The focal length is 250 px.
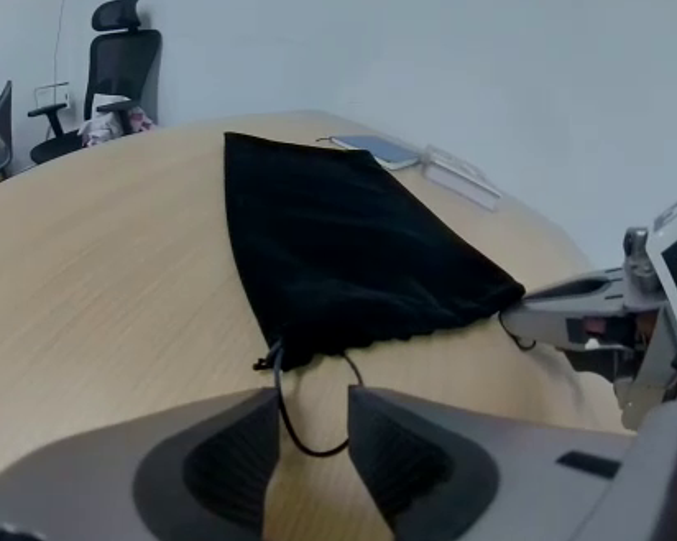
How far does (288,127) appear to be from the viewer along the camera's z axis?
0.467 metres

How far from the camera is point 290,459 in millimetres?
90

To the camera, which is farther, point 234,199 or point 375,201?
point 375,201

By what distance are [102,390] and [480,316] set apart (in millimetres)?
251

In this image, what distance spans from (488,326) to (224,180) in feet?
0.936

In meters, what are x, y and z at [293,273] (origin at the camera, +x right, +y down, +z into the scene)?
(-0.030, 0.002, 0.161)

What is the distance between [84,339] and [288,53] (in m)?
1.066

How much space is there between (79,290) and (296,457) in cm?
15.3

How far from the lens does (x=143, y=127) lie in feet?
2.998

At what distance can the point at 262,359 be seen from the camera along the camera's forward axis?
117 mm

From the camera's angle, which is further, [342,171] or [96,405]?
[342,171]

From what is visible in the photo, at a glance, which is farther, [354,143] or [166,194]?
[354,143]

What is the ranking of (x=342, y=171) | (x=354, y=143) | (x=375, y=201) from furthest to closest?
(x=354, y=143) → (x=342, y=171) → (x=375, y=201)

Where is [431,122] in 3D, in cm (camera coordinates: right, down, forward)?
(31.6, -48.7, 73.5)

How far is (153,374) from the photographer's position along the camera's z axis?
92 mm

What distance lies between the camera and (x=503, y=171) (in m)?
0.730

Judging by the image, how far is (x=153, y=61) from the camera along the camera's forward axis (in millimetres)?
848

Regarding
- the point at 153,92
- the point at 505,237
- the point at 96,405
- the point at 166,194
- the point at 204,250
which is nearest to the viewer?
the point at 96,405

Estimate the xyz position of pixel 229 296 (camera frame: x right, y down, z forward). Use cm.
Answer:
(-6.5, 1.6, 13.8)

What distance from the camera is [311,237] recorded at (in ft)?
0.640

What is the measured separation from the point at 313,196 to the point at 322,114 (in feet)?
2.212

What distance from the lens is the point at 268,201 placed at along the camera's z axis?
215mm

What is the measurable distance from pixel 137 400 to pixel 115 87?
1.704 m
